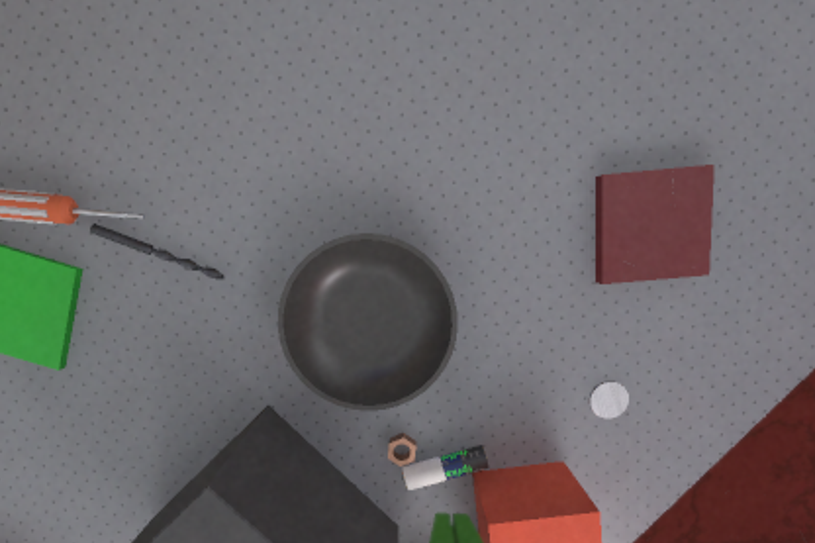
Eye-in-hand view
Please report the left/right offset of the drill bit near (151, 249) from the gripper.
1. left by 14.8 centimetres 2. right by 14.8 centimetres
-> 1.
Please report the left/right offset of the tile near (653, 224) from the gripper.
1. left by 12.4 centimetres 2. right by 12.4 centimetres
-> 2.
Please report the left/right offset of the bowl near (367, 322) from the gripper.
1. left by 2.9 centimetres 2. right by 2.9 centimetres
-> 1.
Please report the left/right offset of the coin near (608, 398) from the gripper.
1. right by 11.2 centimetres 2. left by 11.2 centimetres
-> 1.
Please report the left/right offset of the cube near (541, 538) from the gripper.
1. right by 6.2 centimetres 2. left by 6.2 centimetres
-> 1.
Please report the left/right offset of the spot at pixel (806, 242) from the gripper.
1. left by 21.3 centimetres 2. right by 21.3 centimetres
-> 2.
